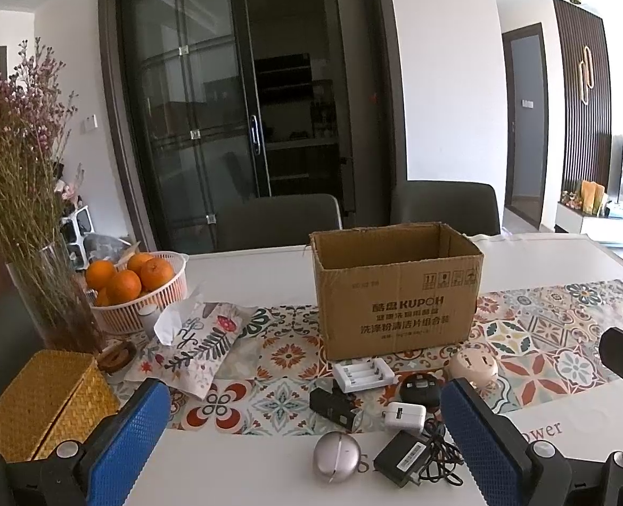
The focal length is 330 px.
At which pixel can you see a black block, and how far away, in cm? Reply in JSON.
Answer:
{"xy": [333, 405], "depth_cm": 35.9}

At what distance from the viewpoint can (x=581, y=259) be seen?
0.670m

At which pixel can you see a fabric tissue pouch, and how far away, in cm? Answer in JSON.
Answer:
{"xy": [202, 346], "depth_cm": 44.1}

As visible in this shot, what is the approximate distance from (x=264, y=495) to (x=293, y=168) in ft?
5.929

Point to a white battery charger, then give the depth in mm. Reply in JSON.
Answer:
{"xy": [362, 374], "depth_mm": 417}

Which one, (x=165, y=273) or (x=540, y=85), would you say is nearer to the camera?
(x=165, y=273)

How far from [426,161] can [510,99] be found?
277.0 centimetres

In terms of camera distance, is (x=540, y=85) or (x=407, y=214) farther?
(x=540, y=85)

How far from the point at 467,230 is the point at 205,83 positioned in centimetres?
146.6

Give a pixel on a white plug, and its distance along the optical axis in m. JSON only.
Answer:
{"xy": [405, 415], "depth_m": 0.312}

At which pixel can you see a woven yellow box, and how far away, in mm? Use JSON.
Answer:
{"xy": [38, 417], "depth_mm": 258}

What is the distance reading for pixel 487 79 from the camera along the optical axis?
4.462 ft

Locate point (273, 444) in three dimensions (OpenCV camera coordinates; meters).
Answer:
(-0.044, 0.226, 0.339)

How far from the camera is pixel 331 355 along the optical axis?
453 millimetres

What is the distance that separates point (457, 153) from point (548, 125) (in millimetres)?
1759

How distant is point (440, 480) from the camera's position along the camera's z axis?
10.50 inches

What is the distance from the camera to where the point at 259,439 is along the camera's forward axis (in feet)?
1.138

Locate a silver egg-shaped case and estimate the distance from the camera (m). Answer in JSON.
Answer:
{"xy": [334, 457], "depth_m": 0.290}

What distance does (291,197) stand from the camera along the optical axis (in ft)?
3.049

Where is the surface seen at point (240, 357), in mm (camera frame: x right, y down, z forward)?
(-112, 165, 492)

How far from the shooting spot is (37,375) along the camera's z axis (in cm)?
32.9

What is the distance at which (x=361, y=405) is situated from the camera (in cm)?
38.5

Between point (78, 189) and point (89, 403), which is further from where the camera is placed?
point (78, 189)
